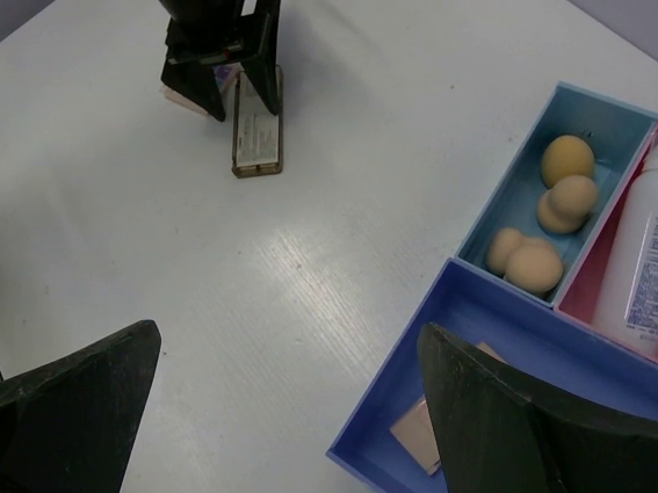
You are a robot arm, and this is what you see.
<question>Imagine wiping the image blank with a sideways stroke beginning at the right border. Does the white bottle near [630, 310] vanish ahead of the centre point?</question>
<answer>Yes.</answer>
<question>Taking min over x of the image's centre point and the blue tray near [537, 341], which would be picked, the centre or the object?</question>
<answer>The centre.</answer>
